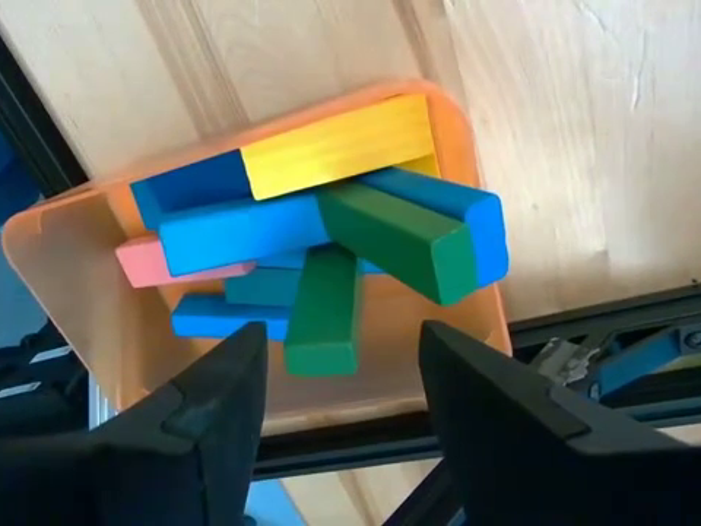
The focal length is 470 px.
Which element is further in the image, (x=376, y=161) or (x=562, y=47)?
(x=562, y=47)

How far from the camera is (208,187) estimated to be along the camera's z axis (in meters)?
0.193

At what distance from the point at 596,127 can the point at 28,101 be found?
261mm

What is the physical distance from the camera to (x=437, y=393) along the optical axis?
105 mm

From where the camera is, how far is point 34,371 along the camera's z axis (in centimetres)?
36.8

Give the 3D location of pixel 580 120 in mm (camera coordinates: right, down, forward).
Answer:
(96, -60, 208)

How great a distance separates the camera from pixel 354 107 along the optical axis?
17.1 cm

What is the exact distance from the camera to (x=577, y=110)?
20.6cm

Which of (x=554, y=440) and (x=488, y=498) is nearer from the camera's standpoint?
(x=554, y=440)

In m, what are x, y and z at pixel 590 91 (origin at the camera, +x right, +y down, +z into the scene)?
(0.097, -0.070, 0.202)

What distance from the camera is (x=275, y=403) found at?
0.776 feet

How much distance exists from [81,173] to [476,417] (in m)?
0.233

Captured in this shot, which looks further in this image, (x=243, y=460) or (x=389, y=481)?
(x=389, y=481)

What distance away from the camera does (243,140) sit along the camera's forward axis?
0.173 meters

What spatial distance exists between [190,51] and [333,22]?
6.4 cm

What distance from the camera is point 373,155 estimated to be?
0.172 m

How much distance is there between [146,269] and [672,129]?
0.246 metres
